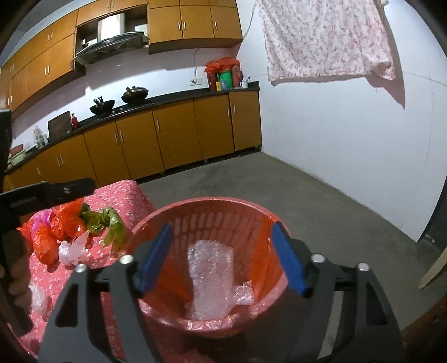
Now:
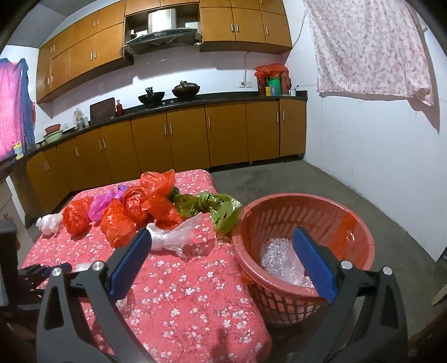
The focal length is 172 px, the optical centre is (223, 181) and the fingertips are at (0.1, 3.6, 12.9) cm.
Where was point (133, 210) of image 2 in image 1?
[54, 230]
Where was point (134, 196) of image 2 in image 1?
[55, 217]
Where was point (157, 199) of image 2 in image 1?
[66, 219]
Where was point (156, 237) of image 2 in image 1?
[63, 254]
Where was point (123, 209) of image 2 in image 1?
[47, 230]
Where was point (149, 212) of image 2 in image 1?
[64, 230]
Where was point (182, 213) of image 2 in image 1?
[89, 229]
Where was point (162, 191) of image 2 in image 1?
[71, 210]
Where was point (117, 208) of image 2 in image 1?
[42, 229]
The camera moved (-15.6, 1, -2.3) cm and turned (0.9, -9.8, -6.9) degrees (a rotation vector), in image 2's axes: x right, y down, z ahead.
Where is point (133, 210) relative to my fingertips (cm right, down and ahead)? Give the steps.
Same point in image 1: (54, 230)
Lens distortion: too large to triangulate
Estimated depth ≈ 30.1 cm
Right of the camera ≈ -17.6 cm
Down from the camera ≈ 5.8 cm
From the fingertips = (right, down, depth) − fingertips = (-17.6, 5.8, 30.1) − (0.1, 3.6, 12.9) = (-17.7, 2.2, 17.2) cm
If I closed now, would that point be between the fingertips? no
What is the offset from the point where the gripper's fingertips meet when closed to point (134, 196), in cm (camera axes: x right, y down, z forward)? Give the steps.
Same point in image 1: (55, 217)
Lens distortion: too large to triangulate
Estimated depth ≈ 32.4 cm
Right of the camera ≈ -18.5 cm
Down from the camera ≈ 3.3 cm
From the fingertips = (right, down, depth) − fingertips = (-18.5, 3.3, 32.4) − (0.1, 3.6, 12.9) = (-18.6, -0.3, 19.5) cm
If I closed now, would that point be between the fingertips? no
